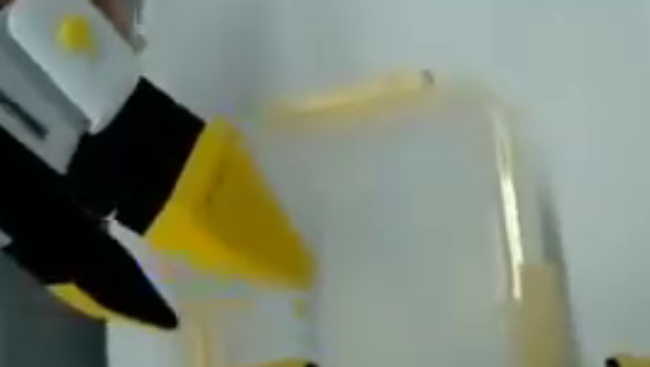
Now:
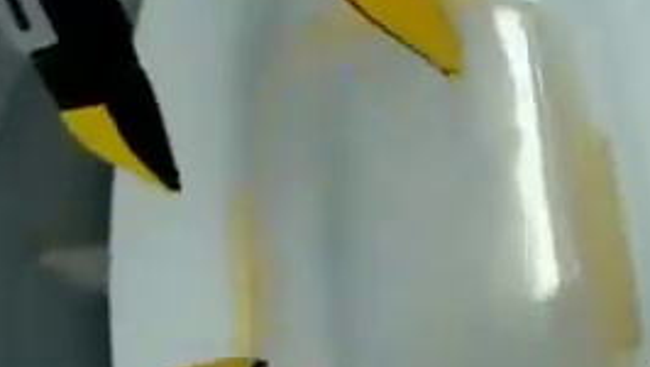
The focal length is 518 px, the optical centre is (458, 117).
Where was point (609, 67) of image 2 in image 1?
[606, 123]
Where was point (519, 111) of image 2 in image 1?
[506, 173]
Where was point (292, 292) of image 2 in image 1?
[277, 352]
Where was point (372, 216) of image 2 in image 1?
[354, 282]
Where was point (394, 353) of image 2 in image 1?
out of view
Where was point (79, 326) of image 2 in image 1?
[85, 366]
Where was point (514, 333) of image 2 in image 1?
out of view
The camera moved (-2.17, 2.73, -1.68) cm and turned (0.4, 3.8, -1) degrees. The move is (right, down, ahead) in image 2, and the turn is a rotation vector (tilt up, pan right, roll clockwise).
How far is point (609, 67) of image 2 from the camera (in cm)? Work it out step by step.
Same point in image 1: (606, 123)
Lens distortion: small
Corrected for the turn = (606, 123) rotated by (-0.4, -3.8, 1) degrees = (569, 129)
Disparity in y = 129 - 67 = 62 px
Pixels from centre = 129 - 117 = 12 px
Depth = (focal length * move down - pixels from centre * move ahead) / disparity = (518 * 2.73 - 12 * (-1.68)) / 62 = (1414.14 - (-20.16)) / 62 = 1434.3 / 62 = 23.1 cm
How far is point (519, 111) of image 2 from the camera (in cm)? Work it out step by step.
Same point in image 1: (506, 173)
Lens distortion: small
Corrected for the turn = (506, 173) rotated by (-0.4, -3.8, 1) degrees = (471, 177)
Disparity in y = 177 - 111 = 66 px
Pixels from centre = 177 - 117 = 60 px
Depth = (focal length * move down - pixels from centre * move ahead) / disparity = (518 * 2.73 - 60 * (-1.68)) / 66 = (1414.14 - (-100.8)) / 66 = 1514.94 / 66 = 23.0 cm
